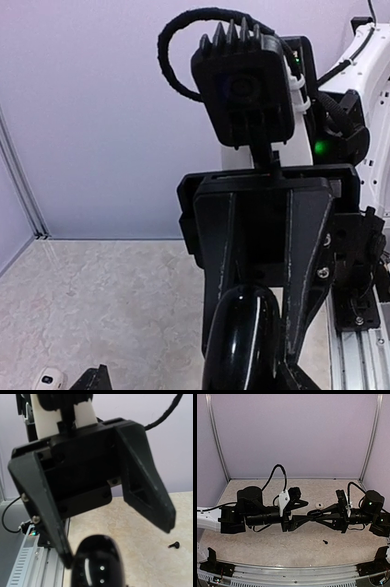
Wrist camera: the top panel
planar TCP move to the glossy black charging case located at x=240, y=373: 1.4 centimeters to the right / 0.8 centimeters up
